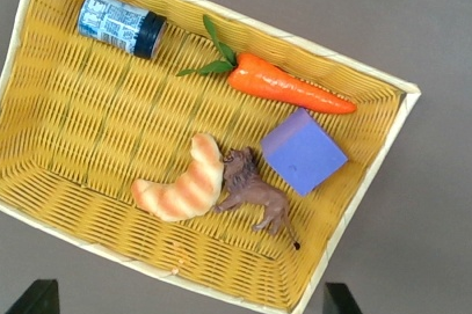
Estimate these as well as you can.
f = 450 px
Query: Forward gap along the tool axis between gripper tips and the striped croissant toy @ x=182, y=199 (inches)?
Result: 12.9
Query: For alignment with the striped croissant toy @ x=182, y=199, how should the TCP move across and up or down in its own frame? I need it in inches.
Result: 1.3 to the left; 2.2 down
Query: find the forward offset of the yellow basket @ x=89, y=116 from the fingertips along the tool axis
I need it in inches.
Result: 14.1
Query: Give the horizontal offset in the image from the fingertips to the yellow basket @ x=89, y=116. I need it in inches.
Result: 5.6 to the left
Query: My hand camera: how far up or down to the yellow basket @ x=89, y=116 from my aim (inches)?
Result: 1.3 up
